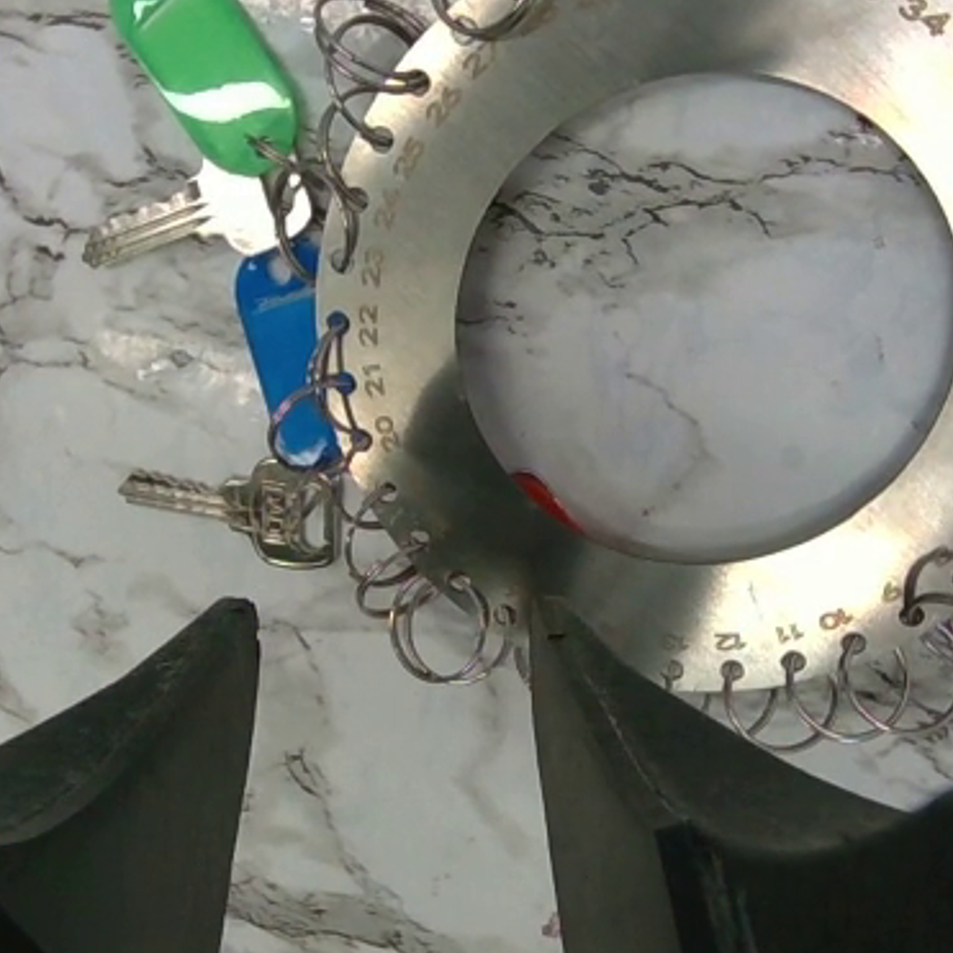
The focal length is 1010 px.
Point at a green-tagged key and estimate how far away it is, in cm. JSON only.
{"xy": [193, 34], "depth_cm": 19.1}
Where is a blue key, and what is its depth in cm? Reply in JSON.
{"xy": [273, 296], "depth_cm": 20.5}
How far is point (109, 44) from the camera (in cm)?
20.1
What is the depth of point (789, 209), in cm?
17.5
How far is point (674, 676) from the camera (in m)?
0.200
